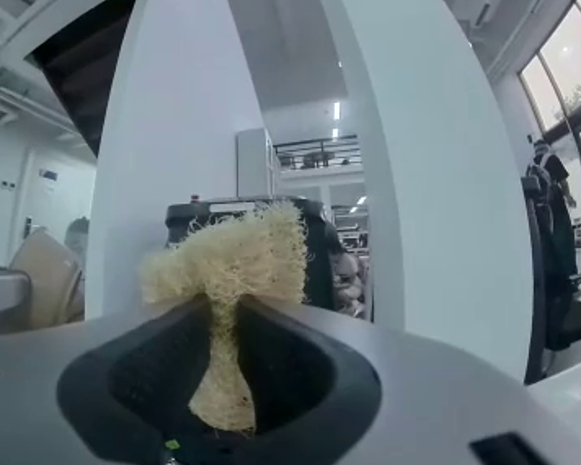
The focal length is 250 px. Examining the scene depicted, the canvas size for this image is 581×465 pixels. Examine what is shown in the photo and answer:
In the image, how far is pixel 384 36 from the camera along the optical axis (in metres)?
0.339

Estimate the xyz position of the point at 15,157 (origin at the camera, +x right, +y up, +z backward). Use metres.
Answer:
(-3.282, 0.733, -1.714)

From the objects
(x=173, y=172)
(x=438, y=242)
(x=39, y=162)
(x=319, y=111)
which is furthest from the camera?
(x=319, y=111)

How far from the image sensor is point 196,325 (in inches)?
3.97

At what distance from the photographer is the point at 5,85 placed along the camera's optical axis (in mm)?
1090

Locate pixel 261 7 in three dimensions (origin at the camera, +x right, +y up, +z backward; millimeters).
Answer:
(-263, 3623, -2969)

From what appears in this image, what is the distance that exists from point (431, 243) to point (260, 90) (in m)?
5.498

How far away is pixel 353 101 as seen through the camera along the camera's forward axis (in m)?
0.529

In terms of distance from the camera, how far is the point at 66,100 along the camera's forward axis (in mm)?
1387

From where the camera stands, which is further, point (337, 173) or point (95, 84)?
point (337, 173)

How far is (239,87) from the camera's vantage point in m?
2.102

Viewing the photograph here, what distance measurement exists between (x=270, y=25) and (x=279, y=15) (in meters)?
0.251

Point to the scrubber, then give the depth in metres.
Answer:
[224, 279], 0.109 metres

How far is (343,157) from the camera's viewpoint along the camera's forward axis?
5.525 meters

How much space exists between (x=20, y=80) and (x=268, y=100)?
476.7 centimetres

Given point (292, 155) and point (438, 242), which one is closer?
point (438, 242)

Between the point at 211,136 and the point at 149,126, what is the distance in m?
0.664

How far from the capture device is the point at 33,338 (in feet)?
0.156
